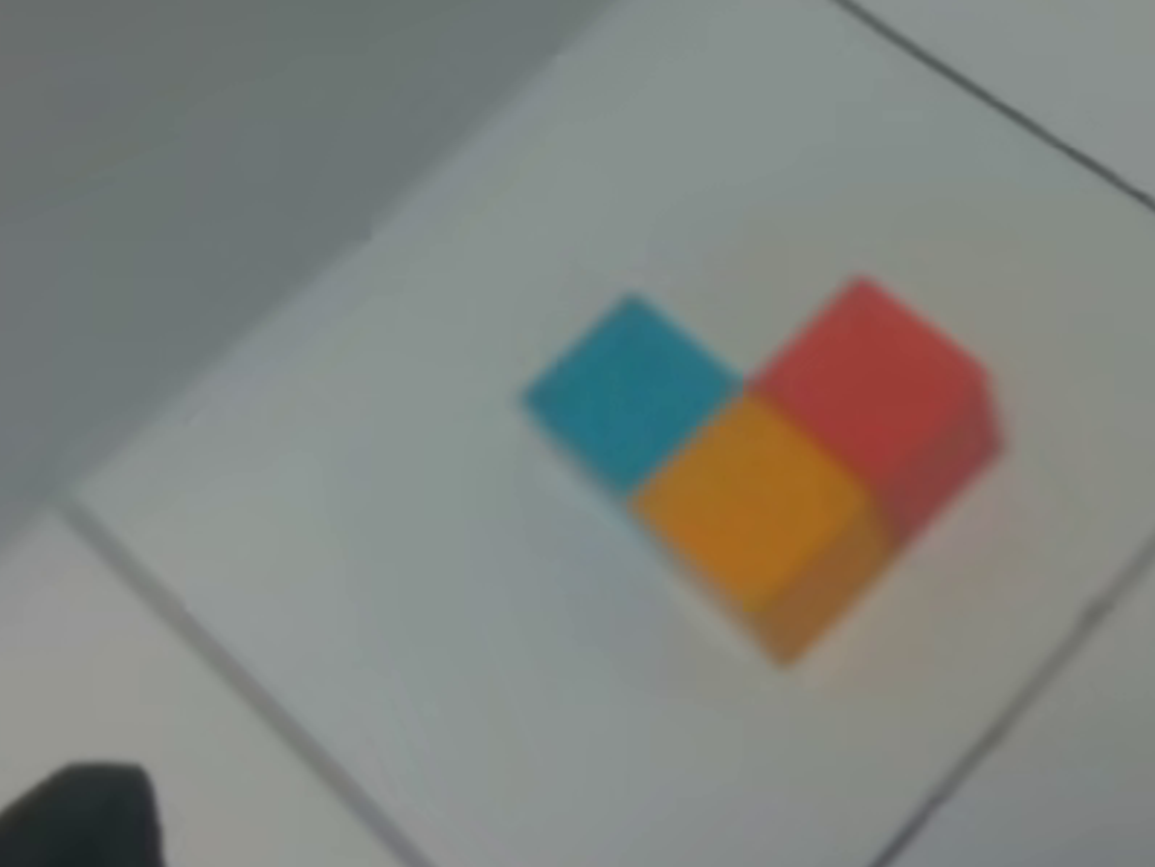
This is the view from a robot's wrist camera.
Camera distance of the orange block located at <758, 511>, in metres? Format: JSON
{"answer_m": 0.403}
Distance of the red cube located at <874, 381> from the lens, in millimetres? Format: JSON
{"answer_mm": 415}
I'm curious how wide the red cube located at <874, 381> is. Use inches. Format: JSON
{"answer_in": 2.1}
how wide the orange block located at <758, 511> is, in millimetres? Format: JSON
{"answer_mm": 55}
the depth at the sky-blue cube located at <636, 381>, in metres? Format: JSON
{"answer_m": 0.431}
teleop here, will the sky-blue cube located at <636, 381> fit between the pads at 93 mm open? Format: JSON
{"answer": true}
